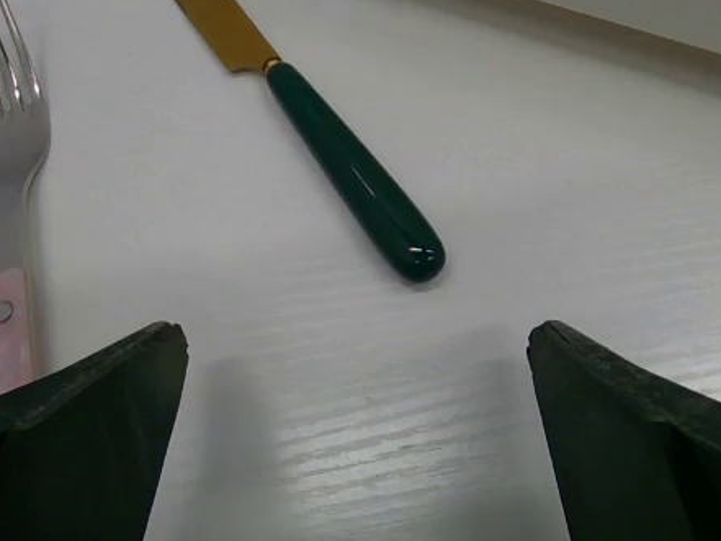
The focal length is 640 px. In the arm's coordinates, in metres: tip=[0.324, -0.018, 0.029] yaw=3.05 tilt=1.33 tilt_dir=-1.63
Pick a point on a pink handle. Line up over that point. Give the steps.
Pink handle: at (8, 334)
Going straight down, the gripper lands at: (363, 350)
Offset right in the image ≈ -0.094 m
Offset up in the image ≈ 0.006 m
Image right, in the arm's axes = (cos(yaw), sin(yaw)) = (cos(3.05), sin(3.05)) = (-0.996, 0.091)
Image up, in the arm's axes = (-sin(yaw), cos(yaw)) = (-0.091, -0.996)
Move = offset right * image right + offset up * image up = -0.094 * (-0.996, 0.091) + 0.006 * (-0.091, -0.996) = (0.093, -0.015) m
Target = tip + move = (0.324, -0.018) + (0.093, -0.015) = (0.417, -0.033) m
Distance to move = sqrt(0.093^2 + (-0.015)^2) = 0.094 m
Lined up before moving (within 0.02 m)? 0.094 >= 0.02, so no
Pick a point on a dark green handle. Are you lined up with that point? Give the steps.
Dark green handle: at (286, 84)
Going straight down, the gripper lands at: (363, 350)
Offset right in the image ≈ -0.021 m
Offset up in the image ≈ 0.077 m
Image right, in the arm's axes = (cos(yaw), sin(yaw)) = (cos(3.05), sin(3.05)) = (-0.996, 0.091)
Image up, in the arm's axes = (-sin(yaw), cos(yaw)) = (-0.091, -0.996)
Move = offset right * image right + offset up * image up = -0.021 * (-0.996, 0.091) + 0.077 * (-0.091, -0.996) = (0.014, -0.079) m
Target = tip + move = (0.324, -0.018) + (0.014, -0.079) = (0.338, -0.097) m
Distance to move = sqrt(0.014^2 + (-0.079)^2) = 0.080 m
Lined up (within 0.02 m)? 0.080 >= 0.02, so no
